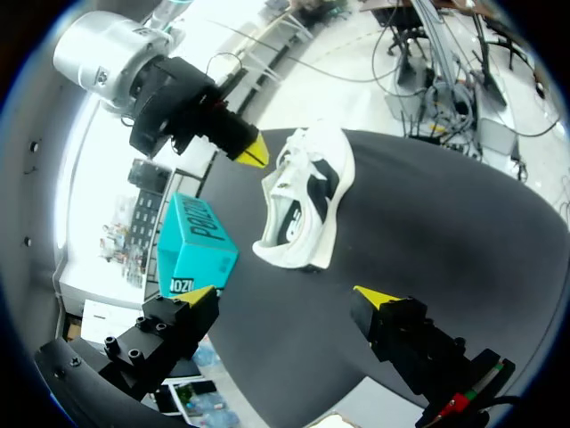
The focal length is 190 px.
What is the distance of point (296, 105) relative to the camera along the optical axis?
6.145 feet

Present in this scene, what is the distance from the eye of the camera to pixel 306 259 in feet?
0.919

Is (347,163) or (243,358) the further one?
(243,358)

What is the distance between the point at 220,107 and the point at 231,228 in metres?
0.429

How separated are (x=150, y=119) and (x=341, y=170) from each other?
0.914ft

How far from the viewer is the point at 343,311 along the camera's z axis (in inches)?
10.30

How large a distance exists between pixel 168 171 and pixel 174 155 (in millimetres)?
416

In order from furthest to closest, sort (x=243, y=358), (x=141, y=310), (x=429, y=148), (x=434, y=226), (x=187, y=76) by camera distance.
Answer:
(x=141, y=310) → (x=243, y=358) → (x=429, y=148) → (x=434, y=226) → (x=187, y=76)

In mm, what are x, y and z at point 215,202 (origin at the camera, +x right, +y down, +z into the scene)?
(-269, -61, 690)

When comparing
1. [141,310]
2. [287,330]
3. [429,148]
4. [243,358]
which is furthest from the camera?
[141,310]

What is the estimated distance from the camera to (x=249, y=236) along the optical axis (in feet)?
1.570

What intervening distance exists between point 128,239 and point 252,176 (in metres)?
2.948

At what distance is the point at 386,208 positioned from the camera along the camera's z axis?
25.9 centimetres

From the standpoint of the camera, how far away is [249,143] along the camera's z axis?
19.7cm

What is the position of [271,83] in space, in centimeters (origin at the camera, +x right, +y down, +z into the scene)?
(-24.4, -227.3, 256.9)

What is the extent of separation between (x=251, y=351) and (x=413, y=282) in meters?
0.385

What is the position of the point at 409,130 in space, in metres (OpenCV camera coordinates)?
(0.698, -0.497, 0.810)

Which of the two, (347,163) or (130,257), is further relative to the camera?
(130,257)

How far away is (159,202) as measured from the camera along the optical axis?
88.65 inches

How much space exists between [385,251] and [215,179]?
0.730 m

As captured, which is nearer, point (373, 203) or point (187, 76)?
point (187, 76)

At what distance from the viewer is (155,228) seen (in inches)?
89.42

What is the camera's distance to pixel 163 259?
2.174ft
